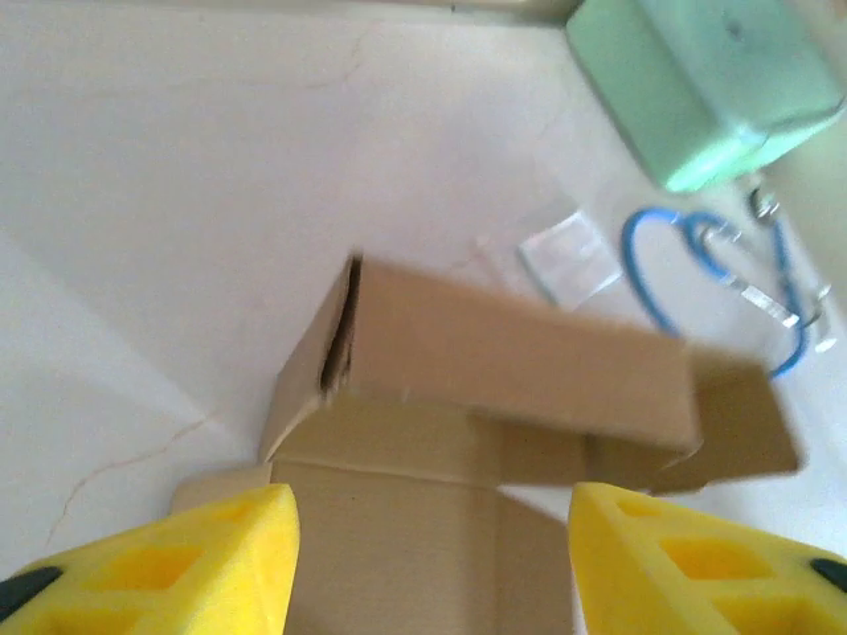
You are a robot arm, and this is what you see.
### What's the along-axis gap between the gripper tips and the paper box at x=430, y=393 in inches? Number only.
2.7

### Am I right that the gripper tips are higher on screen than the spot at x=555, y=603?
yes

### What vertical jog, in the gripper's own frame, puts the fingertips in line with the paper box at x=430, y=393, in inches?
0.9 down

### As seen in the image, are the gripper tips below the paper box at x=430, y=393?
yes

